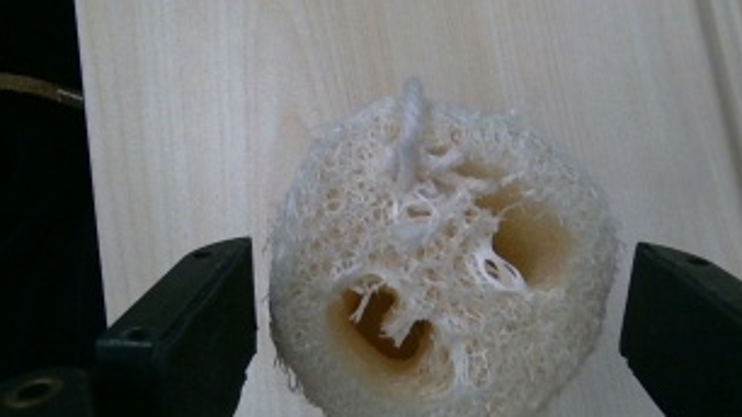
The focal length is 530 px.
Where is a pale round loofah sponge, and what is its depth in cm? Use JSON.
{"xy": [444, 287], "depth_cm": 9.0}
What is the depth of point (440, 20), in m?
0.174
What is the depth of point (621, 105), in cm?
16.8
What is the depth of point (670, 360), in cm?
8.6
